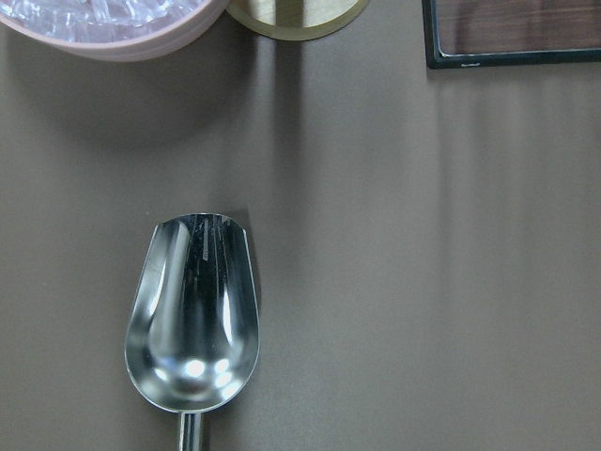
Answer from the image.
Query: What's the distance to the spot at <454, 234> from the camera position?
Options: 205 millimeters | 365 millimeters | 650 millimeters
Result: 365 millimeters
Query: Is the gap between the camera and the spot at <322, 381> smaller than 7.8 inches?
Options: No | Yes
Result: No
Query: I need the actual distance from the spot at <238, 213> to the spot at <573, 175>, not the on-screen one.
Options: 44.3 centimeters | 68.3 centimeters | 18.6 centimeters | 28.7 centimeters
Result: 28.7 centimeters
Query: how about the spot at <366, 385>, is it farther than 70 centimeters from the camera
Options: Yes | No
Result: No
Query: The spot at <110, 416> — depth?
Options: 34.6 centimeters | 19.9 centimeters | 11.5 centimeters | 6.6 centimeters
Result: 34.6 centimeters
